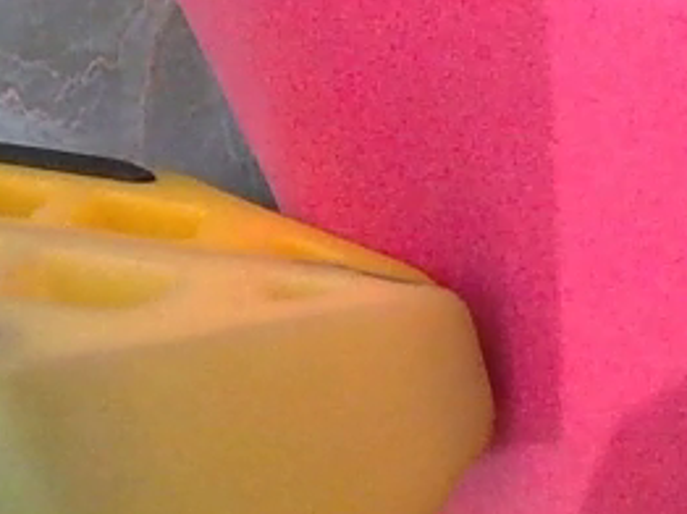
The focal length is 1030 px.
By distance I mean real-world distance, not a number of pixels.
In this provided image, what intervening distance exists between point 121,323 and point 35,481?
1.2cm

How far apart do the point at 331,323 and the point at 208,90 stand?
52 millimetres

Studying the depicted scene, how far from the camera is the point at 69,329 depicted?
66 mm

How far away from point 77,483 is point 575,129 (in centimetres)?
4.1

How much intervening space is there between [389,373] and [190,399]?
0.016 meters

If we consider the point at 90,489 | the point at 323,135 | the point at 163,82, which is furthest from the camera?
the point at 163,82

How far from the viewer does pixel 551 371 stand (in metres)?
0.079

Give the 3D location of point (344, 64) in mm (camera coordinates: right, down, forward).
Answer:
(0, -17, 94)

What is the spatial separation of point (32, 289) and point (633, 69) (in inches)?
1.75

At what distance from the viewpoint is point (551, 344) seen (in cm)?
7.9

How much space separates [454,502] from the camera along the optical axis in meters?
0.091

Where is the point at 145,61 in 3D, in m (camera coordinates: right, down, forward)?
(-0.022, -0.022, 0.127)

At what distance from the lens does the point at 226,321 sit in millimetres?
69

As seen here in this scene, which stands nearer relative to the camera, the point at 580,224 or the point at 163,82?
the point at 580,224

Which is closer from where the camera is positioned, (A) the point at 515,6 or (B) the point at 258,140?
(A) the point at 515,6

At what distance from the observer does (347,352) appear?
0.073 meters

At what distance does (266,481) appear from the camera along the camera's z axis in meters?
0.069

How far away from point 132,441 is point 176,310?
11 mm

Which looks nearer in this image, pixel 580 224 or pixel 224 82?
pixel 580 224

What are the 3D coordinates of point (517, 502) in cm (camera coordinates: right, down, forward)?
(1.5, 2.1, 8.4)

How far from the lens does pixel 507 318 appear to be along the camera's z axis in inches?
3.23

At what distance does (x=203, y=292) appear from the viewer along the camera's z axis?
2.99 inches

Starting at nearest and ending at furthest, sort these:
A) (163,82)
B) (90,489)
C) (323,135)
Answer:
(90,489)
(323,135)
(163,82)
